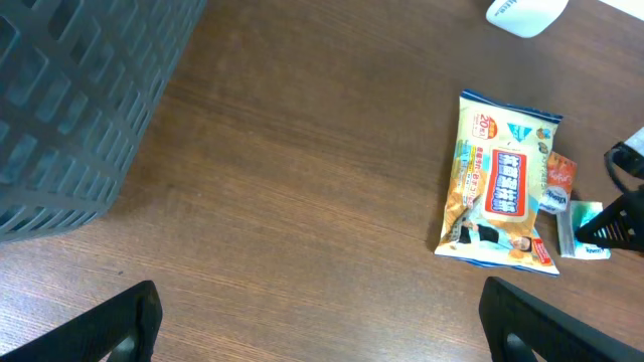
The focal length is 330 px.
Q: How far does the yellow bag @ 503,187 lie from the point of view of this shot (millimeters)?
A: Somewhere near 396 millimeters.
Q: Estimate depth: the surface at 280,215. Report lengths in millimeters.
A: Roughly 369 millimeters.
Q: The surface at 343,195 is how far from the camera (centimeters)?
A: Somewhere near 38.9 centimeters.
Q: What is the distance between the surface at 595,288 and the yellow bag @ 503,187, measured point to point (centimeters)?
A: Looks like 20.5 centimeters.
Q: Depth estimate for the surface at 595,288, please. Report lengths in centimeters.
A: That's 43.6 centimeters.
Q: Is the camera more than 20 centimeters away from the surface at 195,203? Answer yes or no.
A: Yes.
